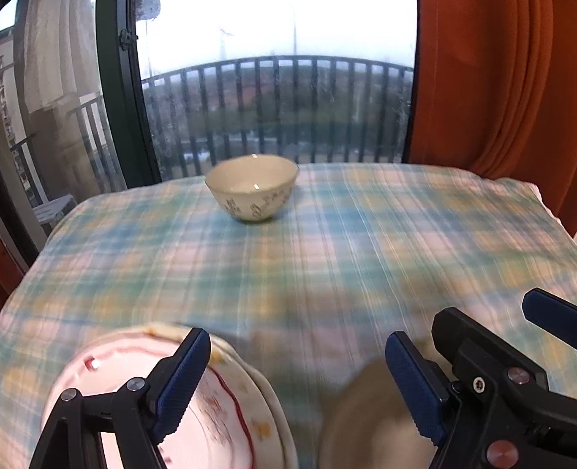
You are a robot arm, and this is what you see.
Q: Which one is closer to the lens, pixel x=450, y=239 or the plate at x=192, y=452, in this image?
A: plate at x=192, y=452
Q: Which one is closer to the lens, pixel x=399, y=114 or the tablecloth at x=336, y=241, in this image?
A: tablecloth at x=336, y=241
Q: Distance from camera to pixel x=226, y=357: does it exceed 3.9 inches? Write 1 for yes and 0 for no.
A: 1
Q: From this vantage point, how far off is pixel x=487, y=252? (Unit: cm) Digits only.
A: 29.8
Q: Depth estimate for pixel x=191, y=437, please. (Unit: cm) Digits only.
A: 12.5
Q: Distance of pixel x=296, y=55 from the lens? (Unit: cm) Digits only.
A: 50.0
